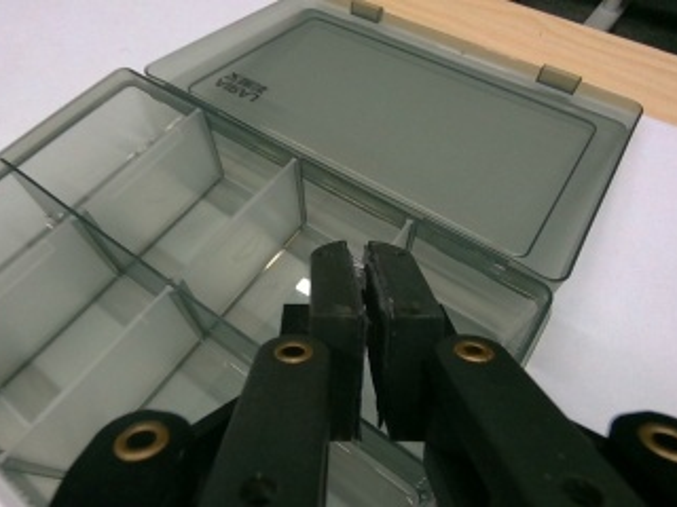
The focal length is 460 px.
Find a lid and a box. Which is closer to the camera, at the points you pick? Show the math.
Lid: at (477, 136), depth ≈ 22.0 cm
Box: at (83, 284), depth ≈ 17.7 cm
Comparison: 17.7 < 22.0
Answer: box
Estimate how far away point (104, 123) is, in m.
0.20
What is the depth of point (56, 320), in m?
0.17
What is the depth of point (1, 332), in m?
0.16
